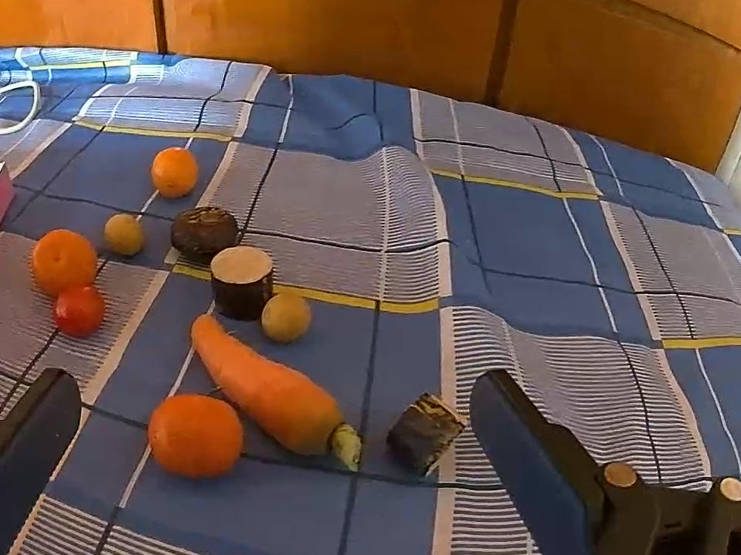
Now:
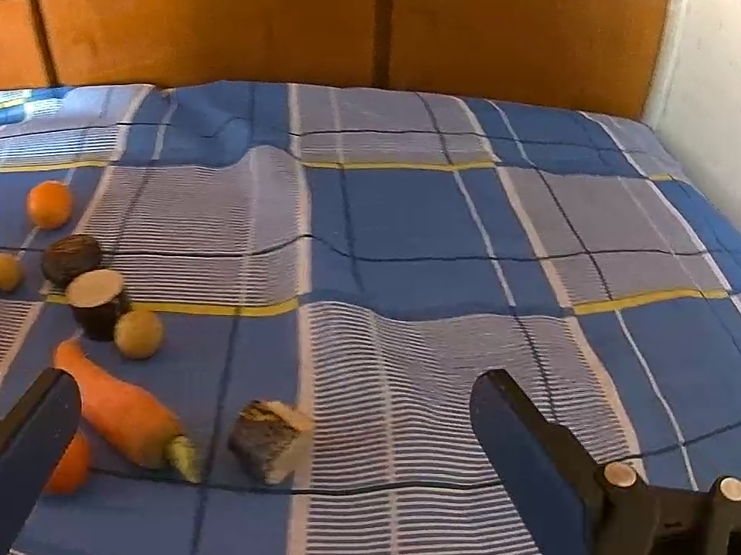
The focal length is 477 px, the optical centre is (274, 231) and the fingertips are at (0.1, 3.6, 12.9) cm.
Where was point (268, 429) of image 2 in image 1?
[436, 422]
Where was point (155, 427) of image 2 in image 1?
[323, 413]
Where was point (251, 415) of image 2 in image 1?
[420, 408]
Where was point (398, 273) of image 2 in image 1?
[520, 288]
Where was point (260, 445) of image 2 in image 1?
[426, 437]
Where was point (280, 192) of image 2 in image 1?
[413, 194]
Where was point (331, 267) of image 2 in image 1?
[467, 274]
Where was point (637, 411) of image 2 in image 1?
[711, 441]
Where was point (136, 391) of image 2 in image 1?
[299, 376]
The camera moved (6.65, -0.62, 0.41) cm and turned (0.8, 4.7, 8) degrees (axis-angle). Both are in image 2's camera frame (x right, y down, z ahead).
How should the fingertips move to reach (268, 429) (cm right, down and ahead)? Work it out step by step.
Match in image 1: (436, 422)
Lens distortion: too large to triangulate
Estimated depth ≈ 17.9 cm
Right of the camera ≈ -0.2 cm
Down from the camera ≈ 7.9 cm
Offset = (right, down, depth) - fingertips = (-0.2, 7.9, 17.9) - (0.1, 3.6, 12.9) = (-0.3, 4.3, 5.0) cm
Between the fingers? no
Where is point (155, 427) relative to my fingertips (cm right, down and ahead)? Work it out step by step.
Match in image 1: (323, 413)
Lens distortion: too large to triangulate
Estimated depth ≈ 18.6 cm
Right of the camera ≈ -5.0 cm
Down from the camera ≈ 8.3 cm
Offset = (right, down, depth) - fingertips = (-5.0, 8.3, 18.6) - (0.1, 3.6, 12.9) = (-5.1, 4.7, 5.7) cm
Between the fingers? no
